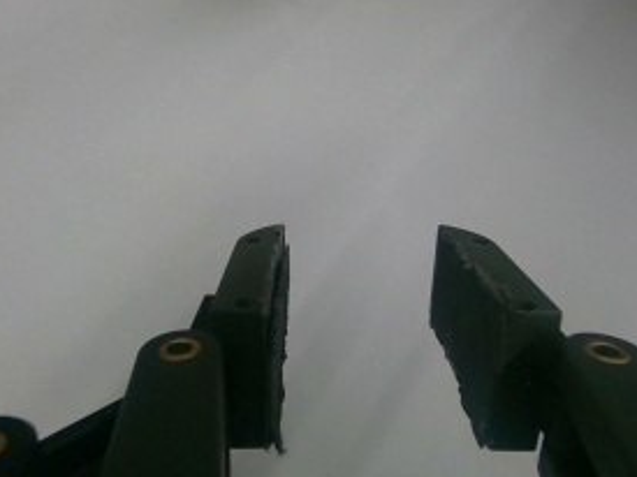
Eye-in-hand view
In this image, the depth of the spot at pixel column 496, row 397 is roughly 0.077 m.
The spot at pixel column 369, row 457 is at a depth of 0.162 m.
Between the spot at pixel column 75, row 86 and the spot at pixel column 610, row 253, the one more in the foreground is the spot at pixel column 610, row 253.
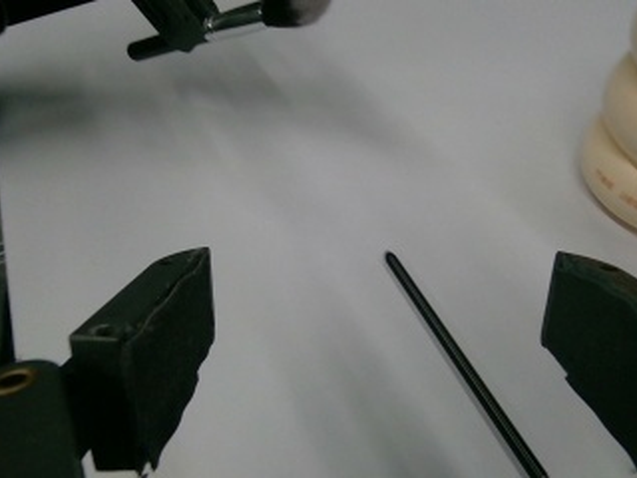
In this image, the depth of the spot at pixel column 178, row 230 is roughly 0.257 m.
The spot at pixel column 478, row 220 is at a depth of 0.228 m.
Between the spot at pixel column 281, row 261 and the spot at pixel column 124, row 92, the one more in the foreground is the spot at pixel column 281, row 261.
